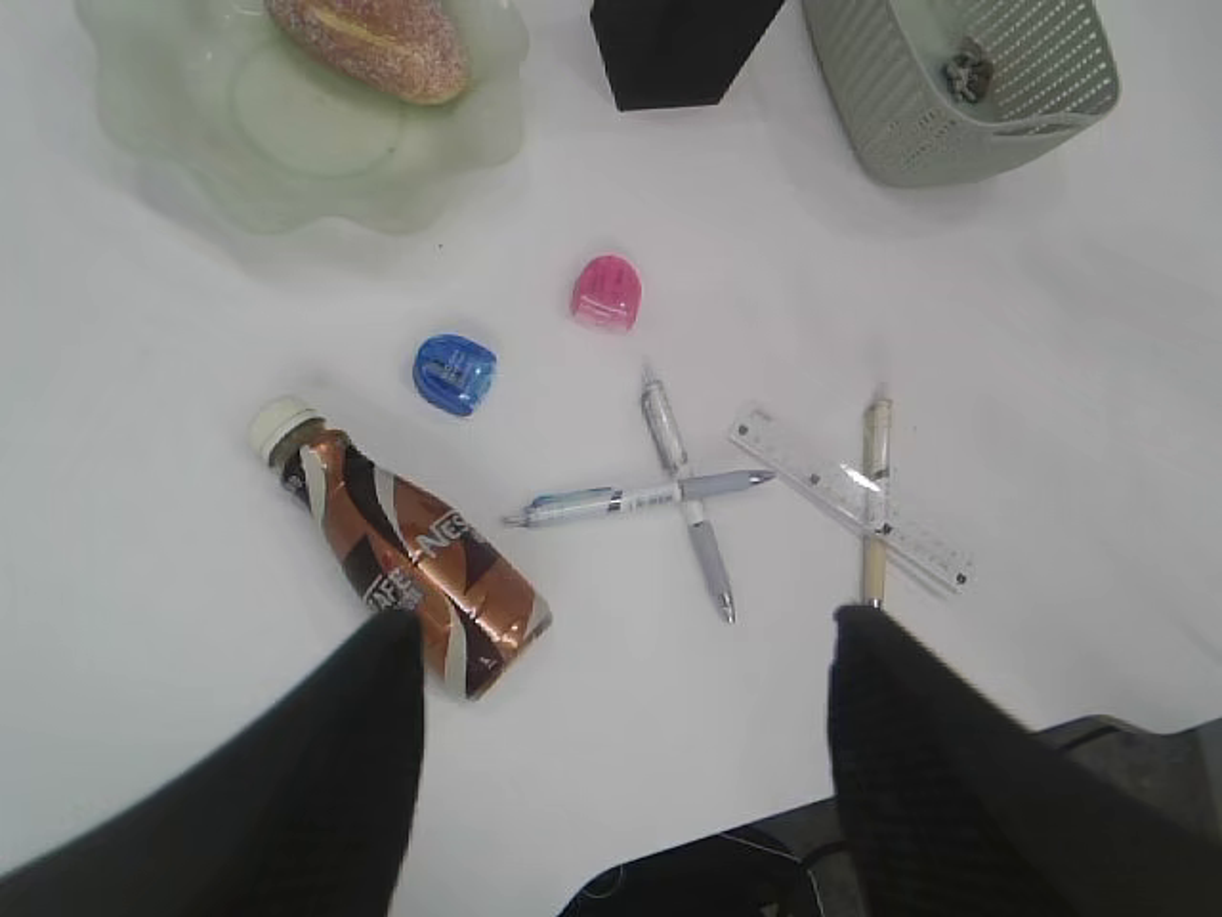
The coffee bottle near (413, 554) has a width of 2.1 in.
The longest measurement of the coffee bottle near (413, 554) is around 6.5 in.
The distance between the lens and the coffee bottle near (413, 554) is 16.3 in.
